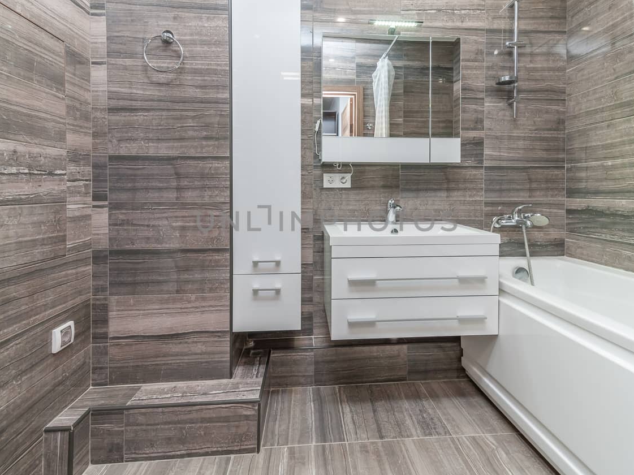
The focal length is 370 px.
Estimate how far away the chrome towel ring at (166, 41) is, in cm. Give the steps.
Edges: (163, 30), (163, 73)
True size: about 18.1 cm
Size in the image = 73 - 30 = 43 px
Distance from the camera = focal length * true size / size in the image = 370 * 18.1 / 43 = 155.7 cm
